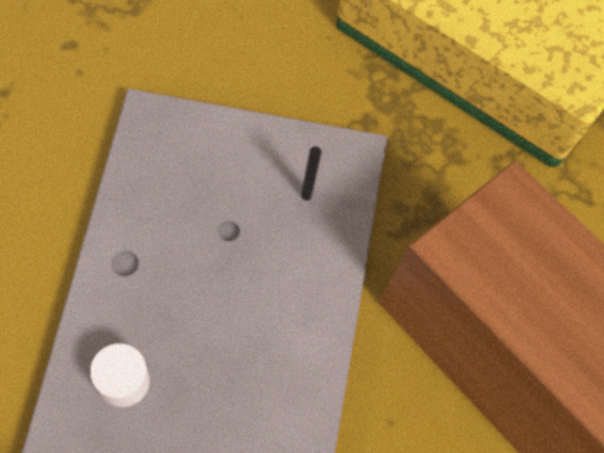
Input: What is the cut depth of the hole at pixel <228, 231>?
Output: ~0.004 metres
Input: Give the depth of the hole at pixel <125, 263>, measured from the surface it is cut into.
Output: ~0.004 metres
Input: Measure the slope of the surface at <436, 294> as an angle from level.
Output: ~90°
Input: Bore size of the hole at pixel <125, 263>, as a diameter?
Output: ~0.010 metres
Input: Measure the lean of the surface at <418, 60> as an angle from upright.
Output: ~2°
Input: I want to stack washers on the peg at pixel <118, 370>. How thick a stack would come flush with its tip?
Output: ~0.015 metres
